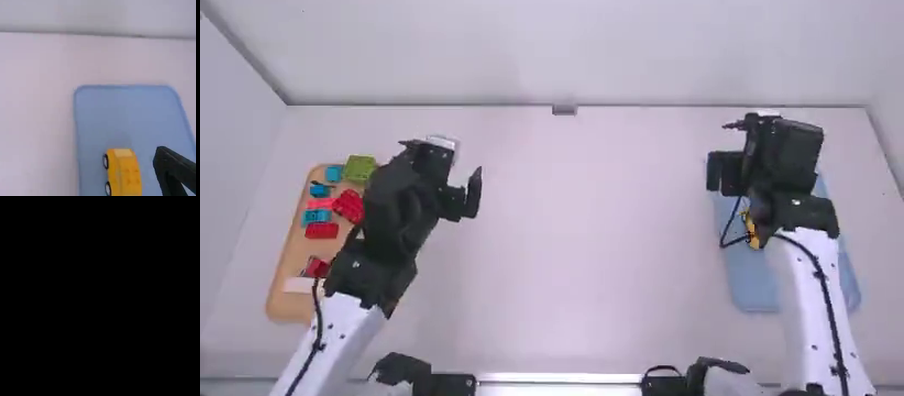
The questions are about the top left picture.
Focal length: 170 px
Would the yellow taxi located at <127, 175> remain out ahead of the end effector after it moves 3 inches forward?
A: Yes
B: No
A
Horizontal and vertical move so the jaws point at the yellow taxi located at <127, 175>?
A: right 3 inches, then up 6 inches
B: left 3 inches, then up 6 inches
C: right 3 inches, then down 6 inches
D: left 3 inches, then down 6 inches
C
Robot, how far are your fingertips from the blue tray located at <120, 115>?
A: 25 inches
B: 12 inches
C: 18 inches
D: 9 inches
B
